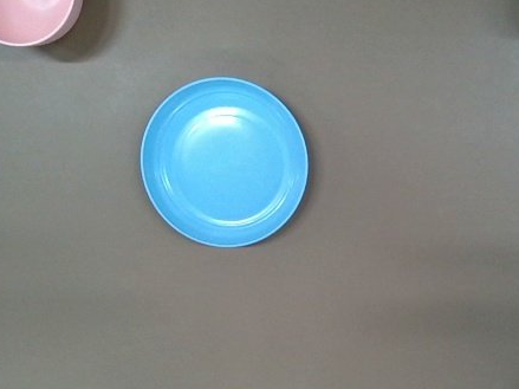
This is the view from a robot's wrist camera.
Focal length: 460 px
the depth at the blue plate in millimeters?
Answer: ~556 mm
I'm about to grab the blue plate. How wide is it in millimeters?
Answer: ~201 mm
